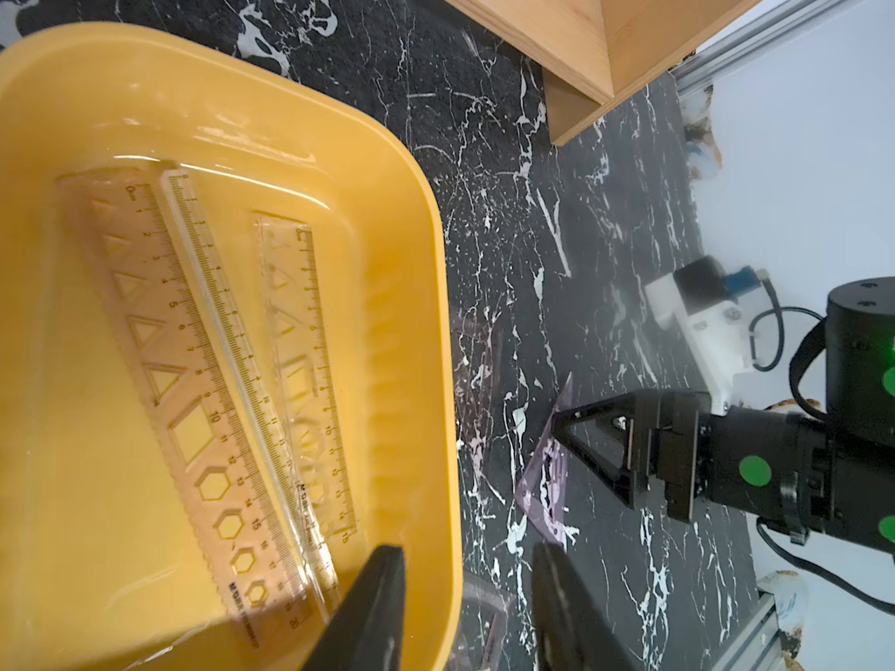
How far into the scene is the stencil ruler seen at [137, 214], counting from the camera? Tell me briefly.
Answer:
The camera is separated from the stencil ruler seen at [137, 214] by 19.1 centimeters.
